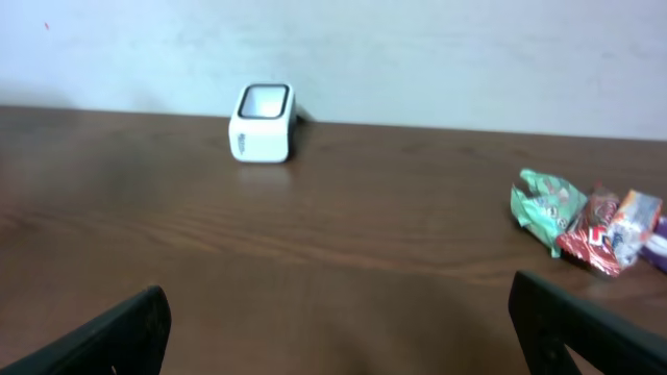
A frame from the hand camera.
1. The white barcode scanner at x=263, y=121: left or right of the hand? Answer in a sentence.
To bring the tool in line with the white barcode scanner at x=263, y=121, nudge it left.
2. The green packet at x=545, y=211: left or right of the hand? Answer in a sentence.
To bring the tool in line with the green packet at x=545, y=211, nudge it right.
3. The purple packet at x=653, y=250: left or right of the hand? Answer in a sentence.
To bring the tool in line with the purple packet at x=653, y=250, nudge it right.
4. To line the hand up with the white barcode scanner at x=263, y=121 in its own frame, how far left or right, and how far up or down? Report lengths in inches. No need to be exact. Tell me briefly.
You'd move 4 inches left and 2 inches down.
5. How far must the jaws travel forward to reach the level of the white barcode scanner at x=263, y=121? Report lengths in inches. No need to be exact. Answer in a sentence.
Counting only the direction the gripper points, the white barcode scanner at x=263, y=121 is ahead of the jaw tips by 16 inches.
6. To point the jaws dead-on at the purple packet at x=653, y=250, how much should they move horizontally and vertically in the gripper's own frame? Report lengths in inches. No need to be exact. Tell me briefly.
Move the gripper 12 inches right and 5 inches down.
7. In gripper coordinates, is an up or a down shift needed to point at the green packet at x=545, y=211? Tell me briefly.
It's down.
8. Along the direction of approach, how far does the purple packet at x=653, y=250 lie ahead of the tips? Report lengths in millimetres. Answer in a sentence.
Only counting the approach direction, the purple packet at x=653, y=250 is forward of the fingertip plane by 197 millimetres.
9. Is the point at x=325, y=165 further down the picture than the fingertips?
No.
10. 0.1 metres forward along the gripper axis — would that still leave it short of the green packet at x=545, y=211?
yes
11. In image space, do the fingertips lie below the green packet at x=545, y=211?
Yes.
